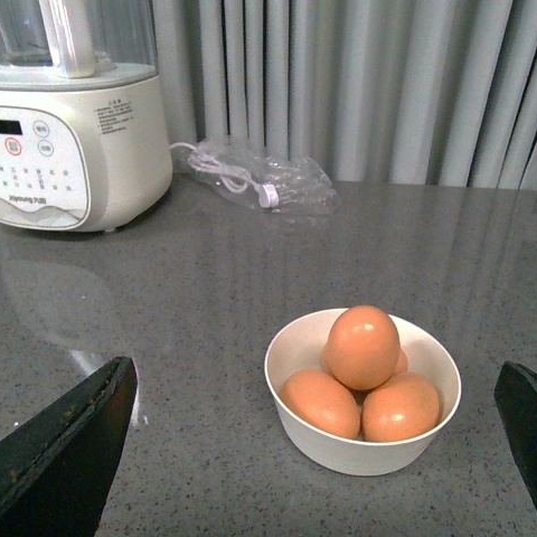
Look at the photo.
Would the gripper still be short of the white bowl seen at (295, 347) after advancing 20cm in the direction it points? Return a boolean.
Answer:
false
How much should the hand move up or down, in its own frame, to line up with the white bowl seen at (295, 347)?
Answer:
down 12.6cm
